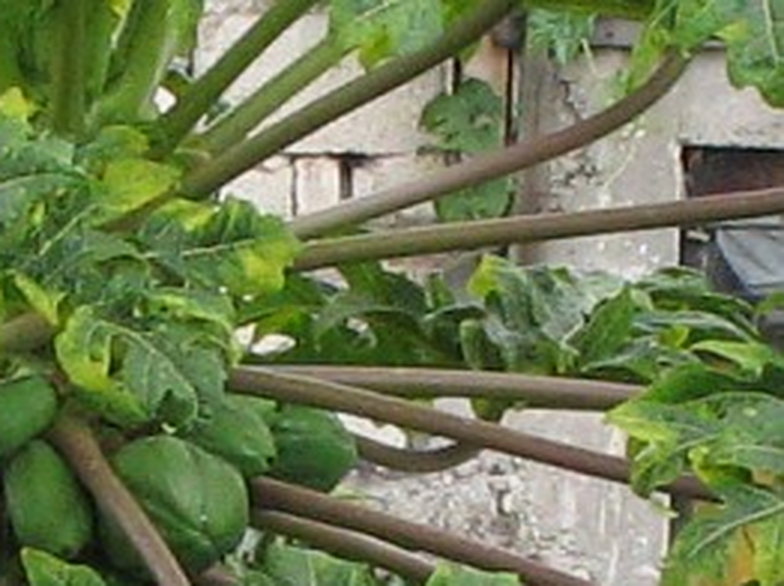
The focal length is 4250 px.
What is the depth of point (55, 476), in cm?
366.1
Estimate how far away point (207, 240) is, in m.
3.38
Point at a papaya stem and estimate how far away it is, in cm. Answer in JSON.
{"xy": [444, 423], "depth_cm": 376.0}
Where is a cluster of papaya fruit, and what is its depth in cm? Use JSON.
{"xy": [46, 476], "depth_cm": 365.2}
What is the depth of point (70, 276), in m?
3.24
